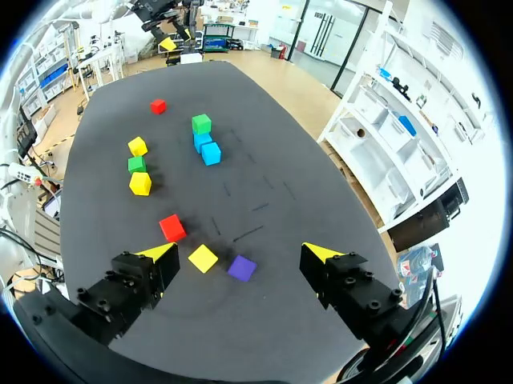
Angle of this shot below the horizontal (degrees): 57
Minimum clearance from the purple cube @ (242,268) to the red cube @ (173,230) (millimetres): 79
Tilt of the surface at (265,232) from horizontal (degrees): 0
